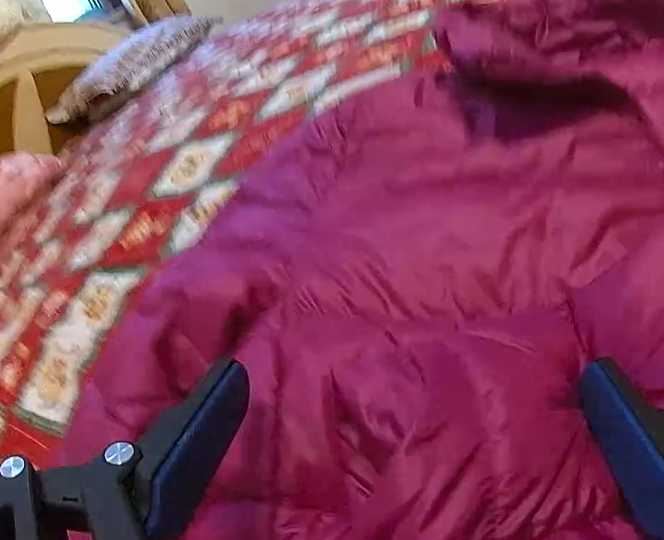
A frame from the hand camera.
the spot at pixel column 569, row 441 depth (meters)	0.086
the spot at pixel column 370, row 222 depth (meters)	0.169
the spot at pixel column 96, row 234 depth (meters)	0.431
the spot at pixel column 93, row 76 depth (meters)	1.094
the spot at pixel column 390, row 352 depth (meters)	0.122
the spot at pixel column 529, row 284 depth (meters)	0.121
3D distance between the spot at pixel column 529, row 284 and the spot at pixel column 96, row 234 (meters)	0.449
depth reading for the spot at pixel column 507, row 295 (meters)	0.121
